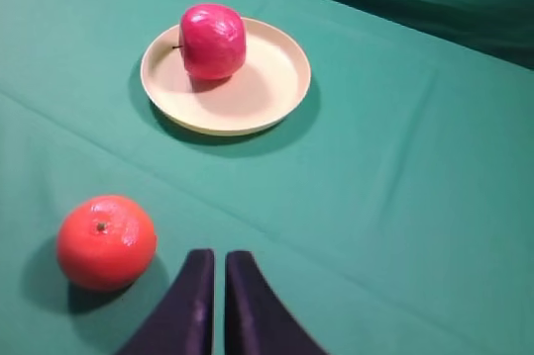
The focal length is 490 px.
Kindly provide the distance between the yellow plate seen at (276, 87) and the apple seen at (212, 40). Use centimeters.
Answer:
10.0 cm
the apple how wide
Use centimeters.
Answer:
6.7 cm
